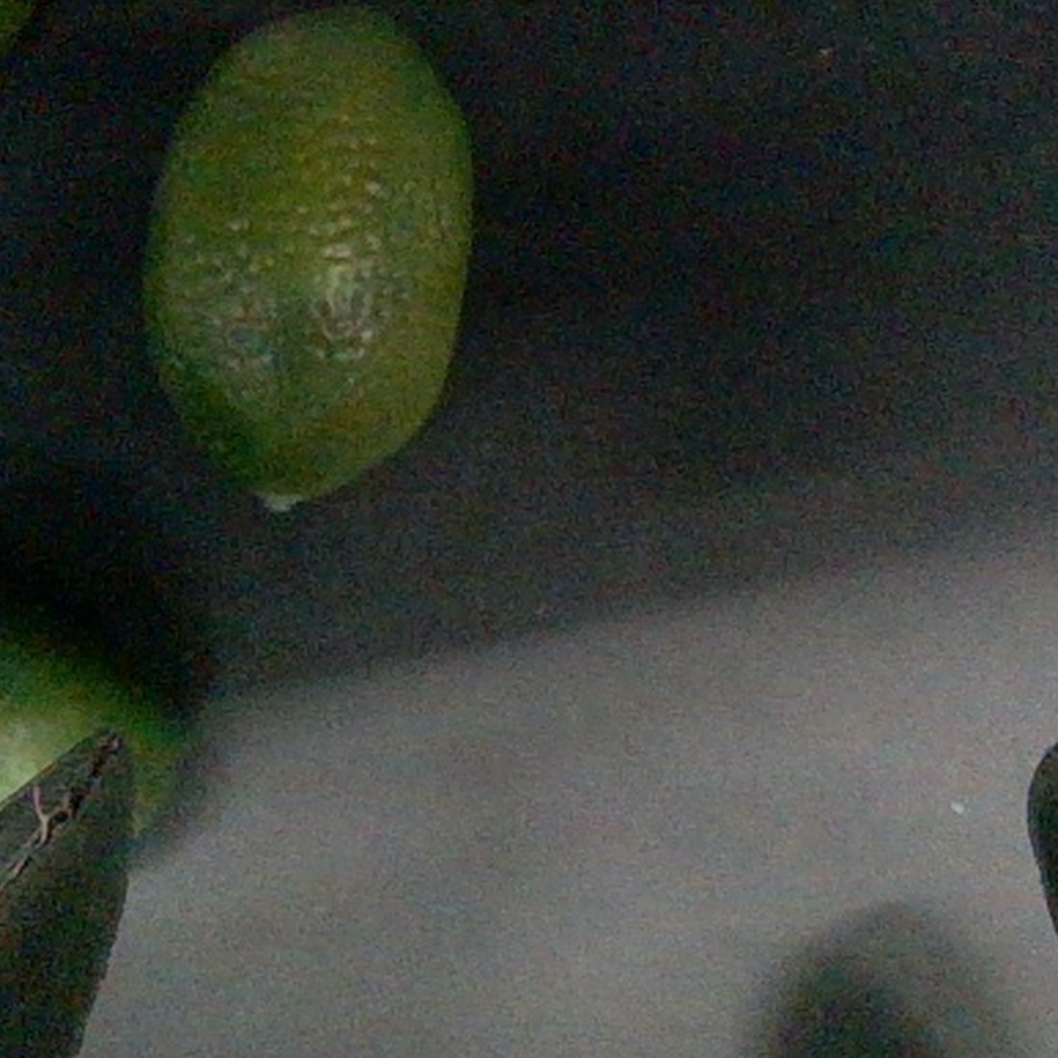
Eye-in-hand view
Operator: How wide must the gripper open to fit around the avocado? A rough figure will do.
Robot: Somewhere near 5 cm.
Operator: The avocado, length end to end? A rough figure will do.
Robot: 8 cm or so.
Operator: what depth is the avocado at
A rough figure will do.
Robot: Approximately 16 cm.
